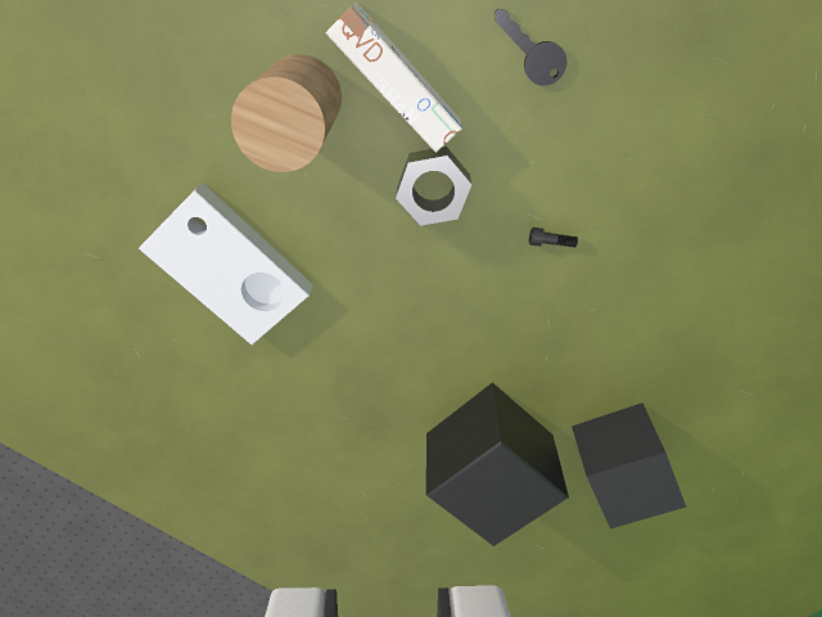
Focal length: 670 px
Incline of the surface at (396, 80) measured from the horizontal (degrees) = 0
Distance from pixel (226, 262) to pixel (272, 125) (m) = 0.103
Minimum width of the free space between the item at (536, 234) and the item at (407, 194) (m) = 0.040
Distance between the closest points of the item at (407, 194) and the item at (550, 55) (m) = 0.049
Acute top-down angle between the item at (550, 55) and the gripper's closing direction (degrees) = 52
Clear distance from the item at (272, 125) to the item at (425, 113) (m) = 0.013
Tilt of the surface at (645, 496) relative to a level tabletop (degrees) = 0
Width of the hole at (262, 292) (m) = 0.023
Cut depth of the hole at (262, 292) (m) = 0.009
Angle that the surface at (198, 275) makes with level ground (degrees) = 0
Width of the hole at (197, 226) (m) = 0.010
